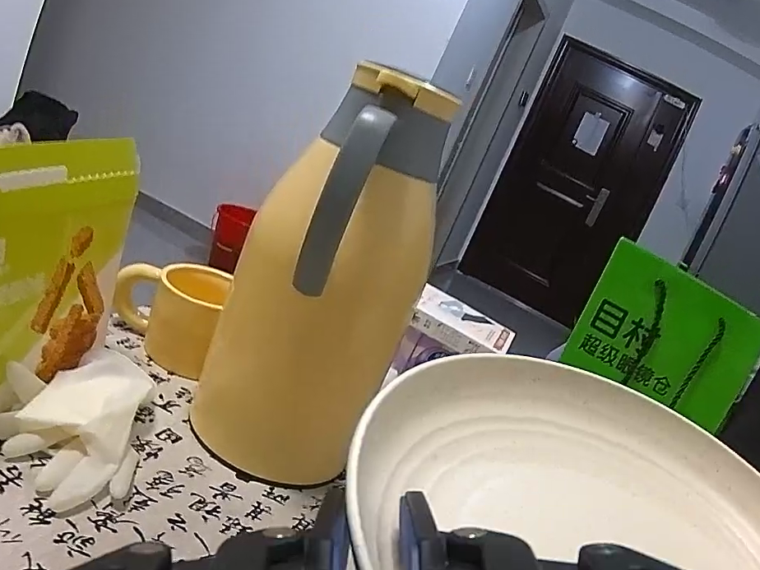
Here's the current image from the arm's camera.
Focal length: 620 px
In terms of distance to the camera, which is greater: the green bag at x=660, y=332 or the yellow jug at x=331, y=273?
the green bag
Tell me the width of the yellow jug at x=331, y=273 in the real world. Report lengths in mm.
134 millimetres
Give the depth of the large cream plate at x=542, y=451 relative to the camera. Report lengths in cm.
23.1 centimetres
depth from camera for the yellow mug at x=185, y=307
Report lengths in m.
0.548 metres
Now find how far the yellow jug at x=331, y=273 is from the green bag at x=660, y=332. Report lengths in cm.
33.0 centimetres
